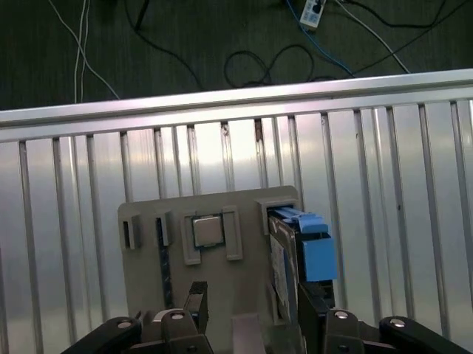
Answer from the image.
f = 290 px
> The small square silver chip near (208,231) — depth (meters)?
0.33 meters.
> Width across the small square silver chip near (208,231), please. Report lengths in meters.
0.03 meters.
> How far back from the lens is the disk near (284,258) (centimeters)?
23 centimeters.
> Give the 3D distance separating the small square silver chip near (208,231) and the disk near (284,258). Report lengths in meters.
0.12 meters.
